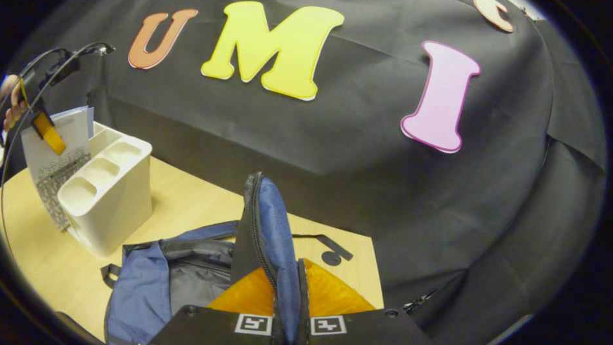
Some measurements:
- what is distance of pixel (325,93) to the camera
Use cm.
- 46.5 centimetres
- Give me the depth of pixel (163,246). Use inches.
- 12.1 inches
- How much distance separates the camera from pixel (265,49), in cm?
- 44.6 centimetres
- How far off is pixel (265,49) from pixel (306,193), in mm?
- 467 millimetres
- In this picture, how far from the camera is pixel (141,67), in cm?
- 47.4 centimetres
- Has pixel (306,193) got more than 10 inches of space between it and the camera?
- Yes
